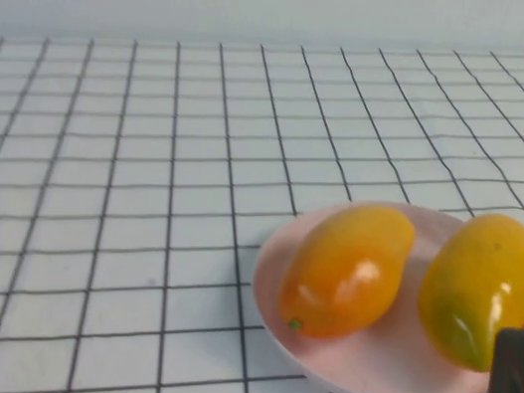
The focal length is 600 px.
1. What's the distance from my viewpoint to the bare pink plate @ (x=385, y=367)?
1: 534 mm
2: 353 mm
2
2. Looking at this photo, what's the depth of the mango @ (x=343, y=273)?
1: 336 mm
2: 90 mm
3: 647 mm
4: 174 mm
1
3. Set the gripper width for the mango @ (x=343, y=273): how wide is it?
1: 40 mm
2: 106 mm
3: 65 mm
3
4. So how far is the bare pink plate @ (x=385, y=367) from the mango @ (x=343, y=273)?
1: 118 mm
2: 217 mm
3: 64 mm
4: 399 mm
3
